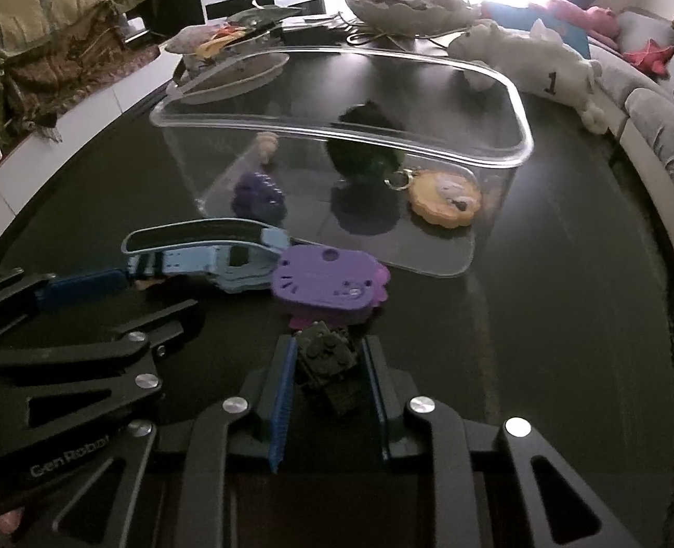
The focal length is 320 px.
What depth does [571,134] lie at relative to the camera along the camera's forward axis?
31.2 centimetres

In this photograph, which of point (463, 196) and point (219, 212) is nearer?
point (463, 196)

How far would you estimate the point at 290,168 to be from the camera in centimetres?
17.2

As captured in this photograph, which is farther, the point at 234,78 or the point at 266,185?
the point at 234,78

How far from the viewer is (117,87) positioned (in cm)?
94.8

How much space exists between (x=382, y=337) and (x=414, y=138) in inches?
4.20

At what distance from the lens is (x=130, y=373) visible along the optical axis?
76mm

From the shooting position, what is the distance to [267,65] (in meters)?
0.246

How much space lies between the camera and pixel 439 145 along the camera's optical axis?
122 millimetres

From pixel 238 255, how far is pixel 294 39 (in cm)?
52.0

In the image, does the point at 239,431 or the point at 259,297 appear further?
the point at 259,297

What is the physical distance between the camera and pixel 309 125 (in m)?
0.136

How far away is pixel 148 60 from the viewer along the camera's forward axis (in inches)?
40.27

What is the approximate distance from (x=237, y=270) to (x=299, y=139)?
0.288 ft

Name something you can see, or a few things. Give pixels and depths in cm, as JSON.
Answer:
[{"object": "small dark toy", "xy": [325, 355], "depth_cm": 11.7}, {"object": "table", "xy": [570, 284], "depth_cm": 18.5}, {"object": "number", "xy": [552, 86], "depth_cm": 35.0}]

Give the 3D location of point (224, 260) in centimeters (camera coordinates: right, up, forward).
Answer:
(-7.0, 0.8, 19.1)

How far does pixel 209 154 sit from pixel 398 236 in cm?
13.7

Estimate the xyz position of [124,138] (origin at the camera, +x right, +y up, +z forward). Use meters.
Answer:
(-0.313, 0.197, 0.362)
